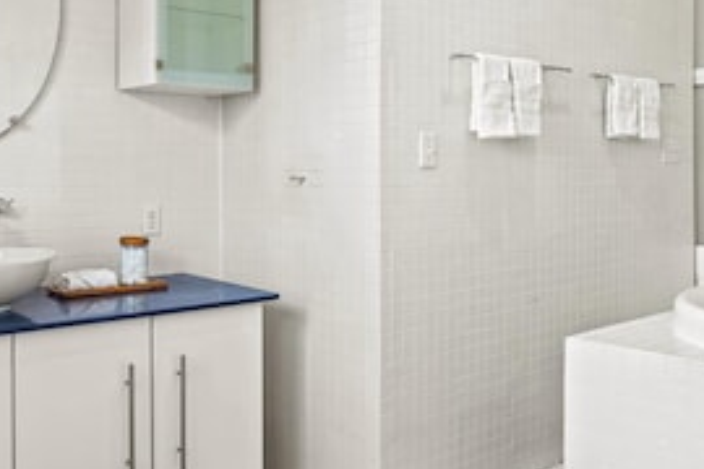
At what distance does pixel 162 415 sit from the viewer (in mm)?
2369

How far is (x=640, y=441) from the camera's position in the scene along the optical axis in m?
1.74

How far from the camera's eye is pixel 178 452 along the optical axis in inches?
95.0

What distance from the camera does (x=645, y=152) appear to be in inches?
130

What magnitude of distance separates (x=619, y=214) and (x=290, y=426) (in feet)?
4.83

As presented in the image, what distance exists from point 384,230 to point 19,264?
0.98 meters

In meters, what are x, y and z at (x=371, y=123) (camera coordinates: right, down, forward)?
(0.06, -0.33, 2.42)

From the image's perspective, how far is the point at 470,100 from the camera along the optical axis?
2.63 m

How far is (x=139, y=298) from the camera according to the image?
96.5 inches

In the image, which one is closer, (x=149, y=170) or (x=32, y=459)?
(x=32, y=459)

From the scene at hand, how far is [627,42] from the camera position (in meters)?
3.18

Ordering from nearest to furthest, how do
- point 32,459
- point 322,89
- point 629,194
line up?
point 32,459, point 322,89, point 629,194

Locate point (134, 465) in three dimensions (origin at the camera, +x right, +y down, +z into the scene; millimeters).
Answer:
(-580, 611, 2324)

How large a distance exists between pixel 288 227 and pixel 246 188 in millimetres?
271

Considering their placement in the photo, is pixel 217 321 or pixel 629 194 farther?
pixel 629 194

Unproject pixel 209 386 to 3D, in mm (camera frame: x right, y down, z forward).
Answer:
(-404, 431, 2461)

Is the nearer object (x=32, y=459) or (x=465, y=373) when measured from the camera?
(x=32, y=459)

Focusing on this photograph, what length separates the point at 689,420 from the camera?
5.42 ft

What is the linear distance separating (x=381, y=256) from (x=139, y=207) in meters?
0.92

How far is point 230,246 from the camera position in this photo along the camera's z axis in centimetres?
303

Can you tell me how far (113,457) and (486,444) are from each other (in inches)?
46.5

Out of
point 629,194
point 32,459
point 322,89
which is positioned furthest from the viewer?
point 629,194

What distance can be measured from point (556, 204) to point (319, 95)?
37.5 inches
